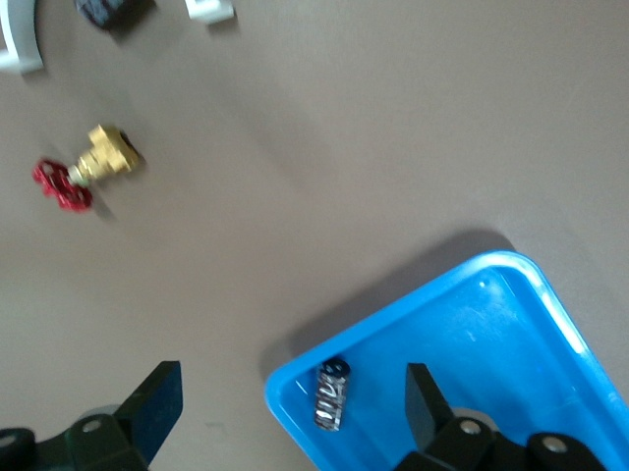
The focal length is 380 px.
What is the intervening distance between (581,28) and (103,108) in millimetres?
376

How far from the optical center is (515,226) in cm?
31.0

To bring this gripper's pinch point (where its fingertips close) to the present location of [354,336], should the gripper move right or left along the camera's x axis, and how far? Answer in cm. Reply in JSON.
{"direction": "right", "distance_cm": 4.1}

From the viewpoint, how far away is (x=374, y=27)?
0.283 metres

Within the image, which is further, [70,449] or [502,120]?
[502,120]

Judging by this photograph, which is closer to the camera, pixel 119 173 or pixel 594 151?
pixel 594 151

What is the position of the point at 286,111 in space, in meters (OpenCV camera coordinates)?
(-0.025, -0.104, 0.307)

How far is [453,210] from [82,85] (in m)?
0.331

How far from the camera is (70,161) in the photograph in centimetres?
34.3

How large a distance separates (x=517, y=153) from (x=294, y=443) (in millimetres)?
352

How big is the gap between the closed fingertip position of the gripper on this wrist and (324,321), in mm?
193

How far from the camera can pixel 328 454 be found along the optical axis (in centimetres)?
36.7

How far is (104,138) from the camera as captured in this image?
1.014 ft

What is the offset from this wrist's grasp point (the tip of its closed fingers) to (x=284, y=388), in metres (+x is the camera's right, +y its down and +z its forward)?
(-0.020, 0.074, 0.184)

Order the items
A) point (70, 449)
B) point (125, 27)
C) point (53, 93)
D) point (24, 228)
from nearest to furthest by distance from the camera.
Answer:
point (70, 449) < point (125, 27) < point (53, 93) < point (24, 228)

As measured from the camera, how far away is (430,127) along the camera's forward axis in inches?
11.69

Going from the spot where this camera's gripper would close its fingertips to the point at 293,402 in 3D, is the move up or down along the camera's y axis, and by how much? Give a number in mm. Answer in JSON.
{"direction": "down", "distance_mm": 93}

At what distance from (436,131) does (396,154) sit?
0.115 ft

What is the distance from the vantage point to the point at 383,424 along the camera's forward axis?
14.78 inches

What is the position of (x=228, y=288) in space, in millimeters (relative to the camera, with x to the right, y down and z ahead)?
(-84, 46, 359)

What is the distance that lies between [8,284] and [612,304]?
1.875 feet

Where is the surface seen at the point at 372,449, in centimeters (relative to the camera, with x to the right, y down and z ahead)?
(5.6, 21.4, 38.5)

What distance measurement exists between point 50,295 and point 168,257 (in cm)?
14.2

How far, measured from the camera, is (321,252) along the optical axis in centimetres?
33.7

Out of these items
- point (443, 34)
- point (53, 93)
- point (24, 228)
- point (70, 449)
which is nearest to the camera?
point (70, 449)

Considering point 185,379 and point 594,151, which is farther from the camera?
point 185,379

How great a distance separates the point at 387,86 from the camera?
293mm
